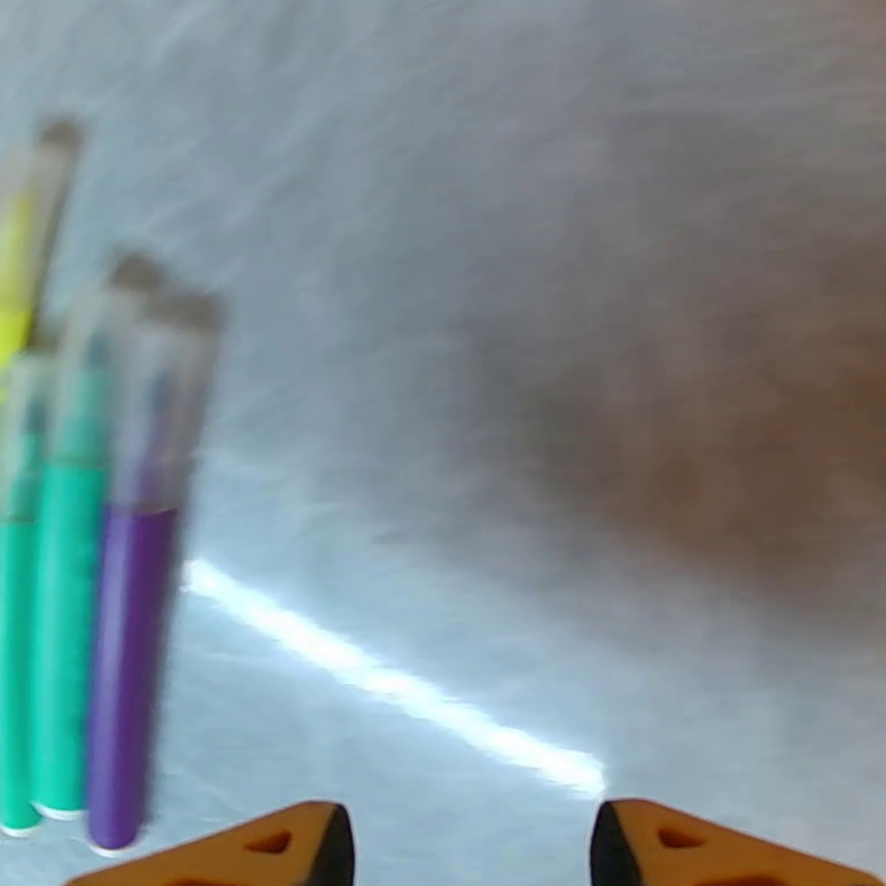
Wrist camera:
Question: Work out where to send the fingers, relative to themselves, to reach the frosted cap located at x=166, y=363. Give it in mm. Just the number. Positive means right and down and forward.
Answer: -59, -29, +79

